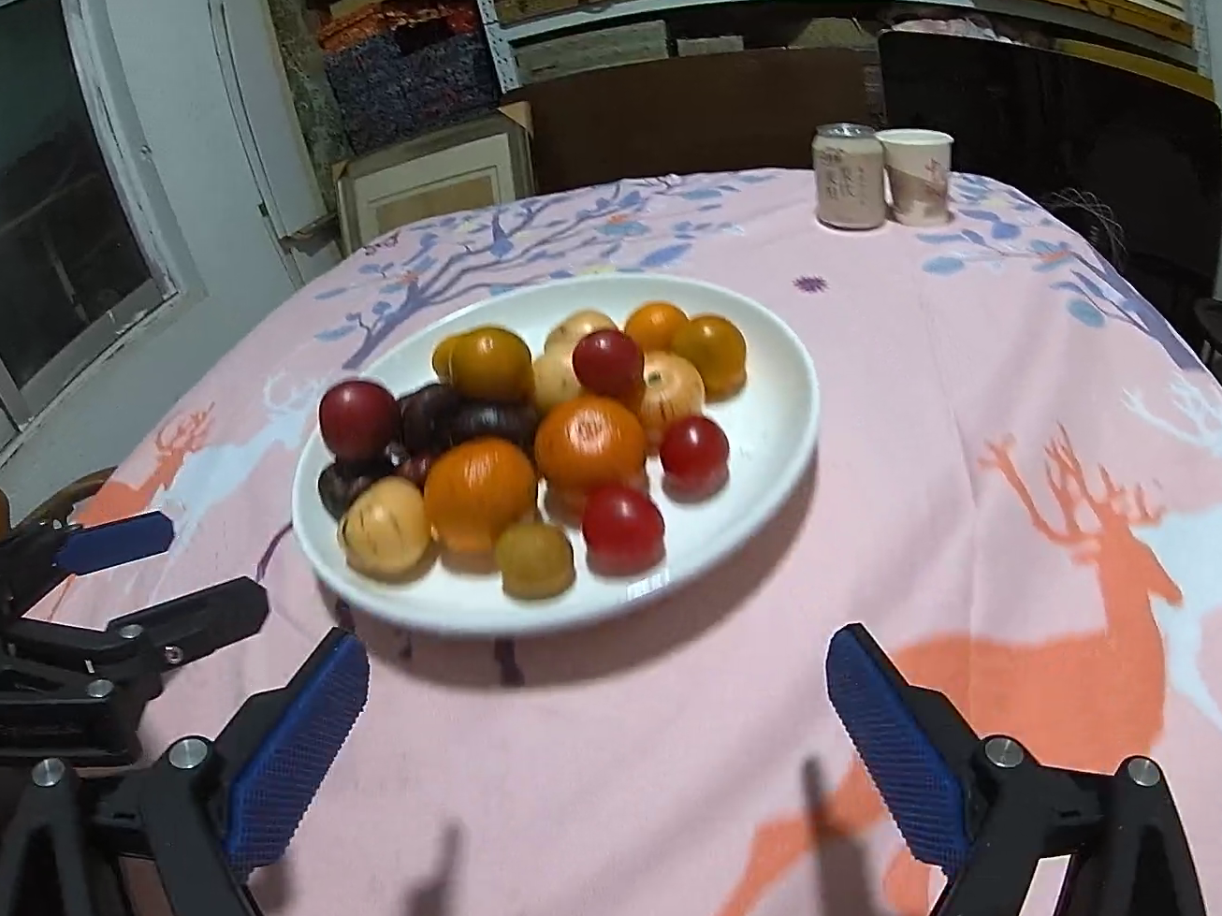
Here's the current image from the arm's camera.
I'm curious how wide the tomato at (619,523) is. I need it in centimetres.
2.9 centimetres
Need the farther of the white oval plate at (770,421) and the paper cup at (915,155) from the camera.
the paper cup
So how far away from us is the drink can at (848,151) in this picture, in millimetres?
398 millimetres
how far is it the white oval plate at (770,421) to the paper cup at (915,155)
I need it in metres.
0.341 metres
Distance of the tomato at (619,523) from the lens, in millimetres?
201 millimetres
